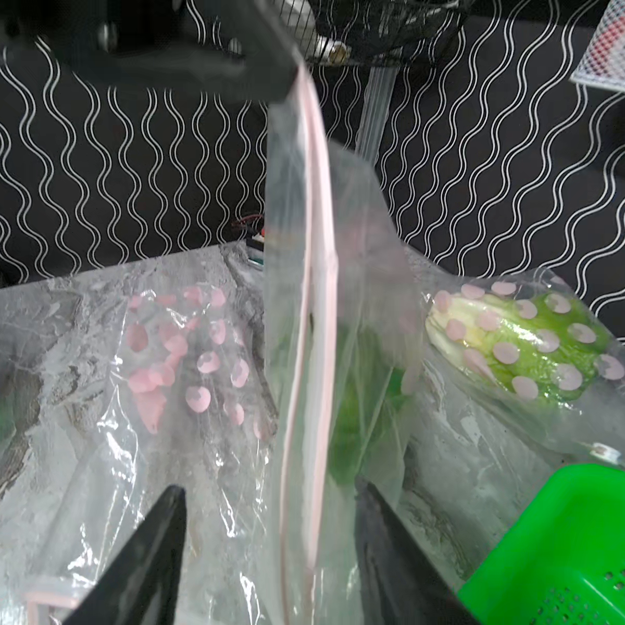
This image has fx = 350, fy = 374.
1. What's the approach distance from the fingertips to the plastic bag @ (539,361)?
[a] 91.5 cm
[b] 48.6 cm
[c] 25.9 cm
c
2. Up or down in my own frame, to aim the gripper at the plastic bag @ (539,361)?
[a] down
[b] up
a
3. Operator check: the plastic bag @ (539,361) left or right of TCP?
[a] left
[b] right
b
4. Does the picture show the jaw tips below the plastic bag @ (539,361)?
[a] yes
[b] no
a
